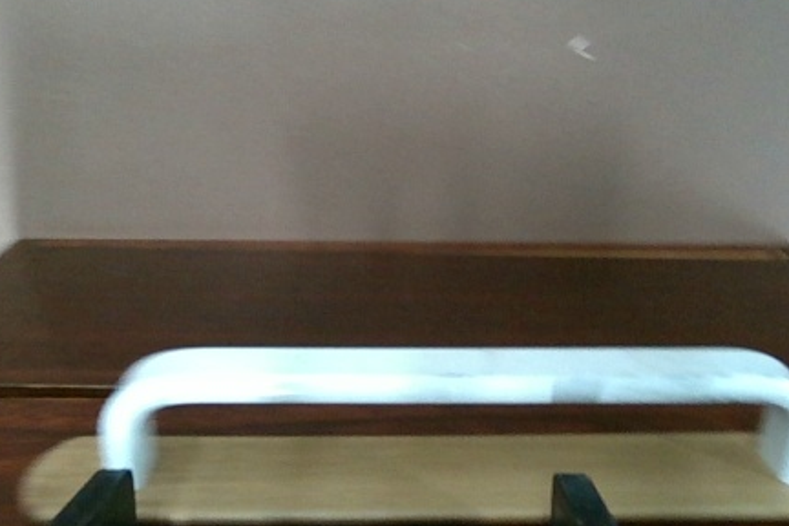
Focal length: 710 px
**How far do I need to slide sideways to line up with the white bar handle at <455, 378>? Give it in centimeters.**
right by 2.5

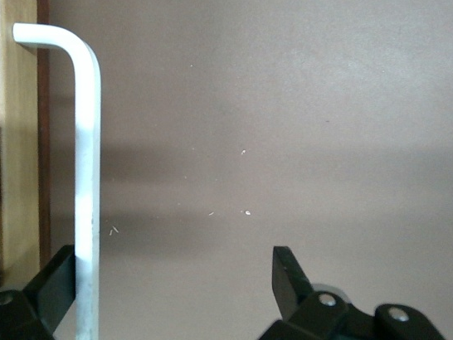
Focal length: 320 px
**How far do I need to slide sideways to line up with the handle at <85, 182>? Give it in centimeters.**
left by 3.5

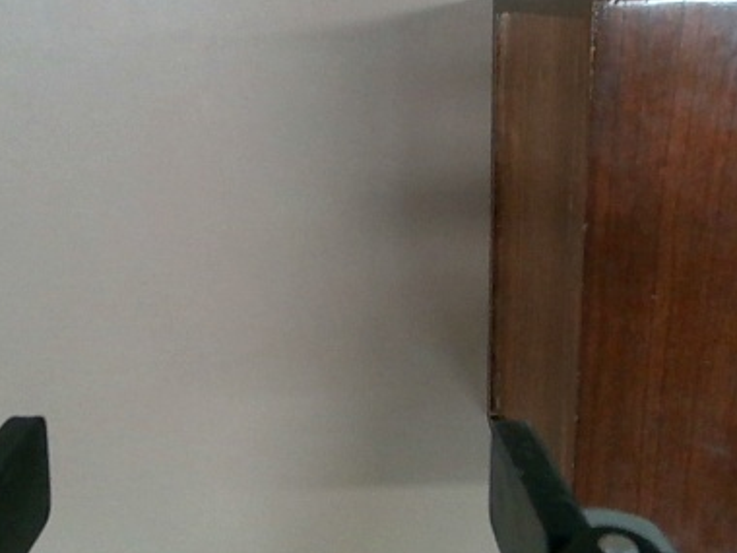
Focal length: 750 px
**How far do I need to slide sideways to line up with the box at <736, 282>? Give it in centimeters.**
right by 22.4

